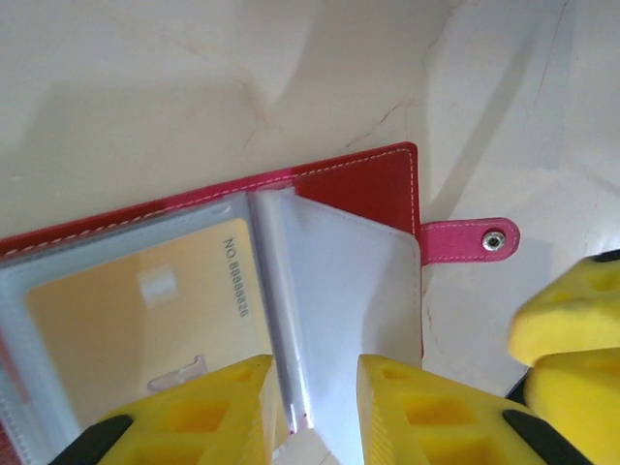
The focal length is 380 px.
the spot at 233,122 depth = 11 cm
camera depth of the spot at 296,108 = 12 cm
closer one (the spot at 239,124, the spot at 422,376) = the spot at 422,376
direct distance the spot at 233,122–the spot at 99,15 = 4 cm
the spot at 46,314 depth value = 8 cm
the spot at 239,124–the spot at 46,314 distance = 7 cm
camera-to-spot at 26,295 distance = 8 cm
